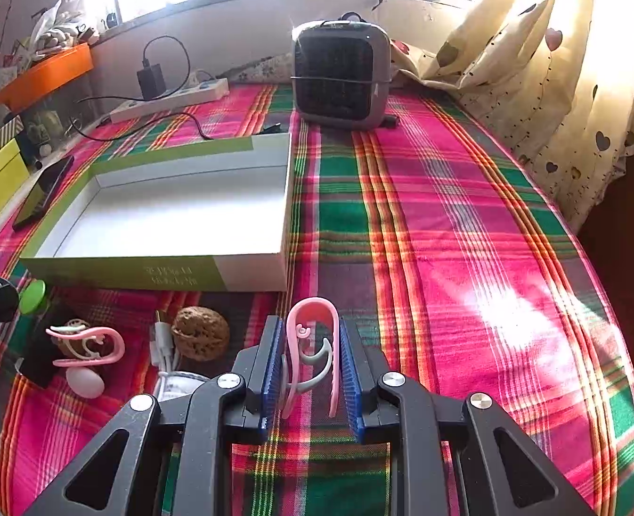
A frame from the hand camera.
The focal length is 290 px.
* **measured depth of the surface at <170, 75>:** 20 in
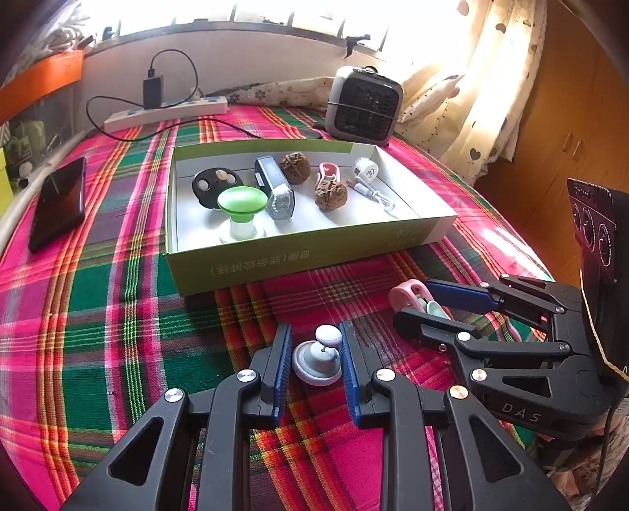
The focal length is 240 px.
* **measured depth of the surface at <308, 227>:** 7 in
